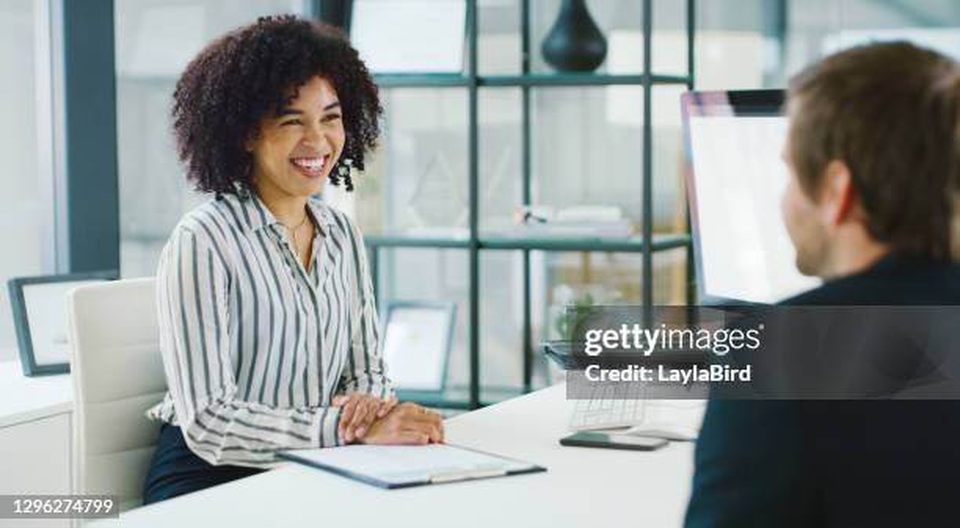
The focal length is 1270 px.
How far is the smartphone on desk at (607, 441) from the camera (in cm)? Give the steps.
Opposite edges: (562, 437), (667, 444)
Real span ≈ 16.4 cm
Span in the image = √((667 - 562)² + (444 - 437)²) = 105 px
Distance = focal length × real span / span in the image = 1270 × 16.4 / 105 = 198.4 cm
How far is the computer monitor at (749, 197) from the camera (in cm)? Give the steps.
Opposite edges: (739, 90), (759, 302)
Real span ≈ 35.5 cm
Span in the image = √((759 - 739)² + (302 - 90)²) = 213 px
Distance = focal length × real span / span in the image = 1270 × 35.5 / 213 = 211.7 cm
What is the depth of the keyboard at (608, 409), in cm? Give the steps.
Opposite edges: (574, 407), (645, 407)
Real span ≈ 12.1 cm
Span in the image = 645 - 574 = 71 px
Distance = focal length × real span / span in the image = 1270 × 12.1 / 71 = 216.4 cm
